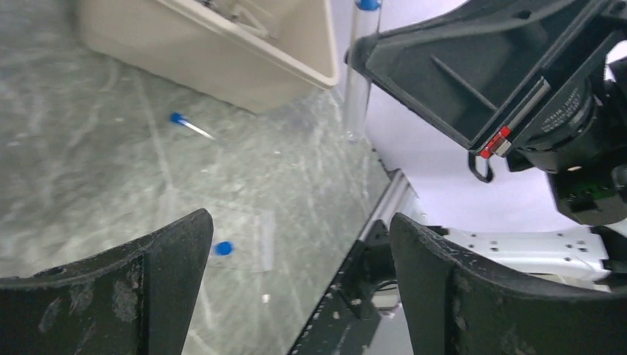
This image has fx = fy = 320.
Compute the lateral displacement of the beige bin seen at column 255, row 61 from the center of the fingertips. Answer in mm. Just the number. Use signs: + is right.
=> -60
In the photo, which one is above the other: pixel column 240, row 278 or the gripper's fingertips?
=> the gripper's fingertips
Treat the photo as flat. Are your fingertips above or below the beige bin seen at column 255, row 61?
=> below
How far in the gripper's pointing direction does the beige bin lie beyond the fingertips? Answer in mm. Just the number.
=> 245
